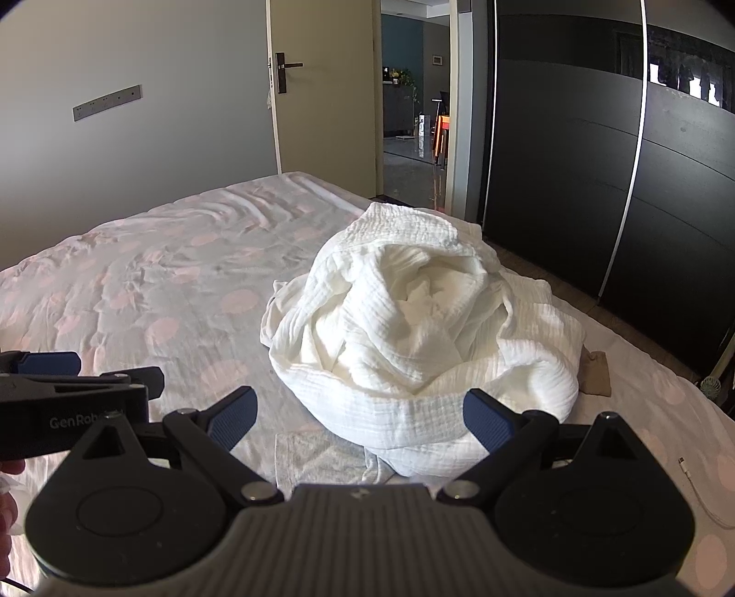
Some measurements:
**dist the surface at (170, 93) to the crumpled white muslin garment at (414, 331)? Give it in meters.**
2.035 meters

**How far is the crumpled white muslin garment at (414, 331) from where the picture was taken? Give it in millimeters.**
317 millimeters

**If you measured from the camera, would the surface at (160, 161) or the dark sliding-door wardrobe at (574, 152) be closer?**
the dark sliding-door wardrobe at (574, 152)

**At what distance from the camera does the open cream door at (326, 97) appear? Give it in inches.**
72.0 inches

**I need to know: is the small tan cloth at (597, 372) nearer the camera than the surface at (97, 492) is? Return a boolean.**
false

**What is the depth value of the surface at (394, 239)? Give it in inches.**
14.4 inches

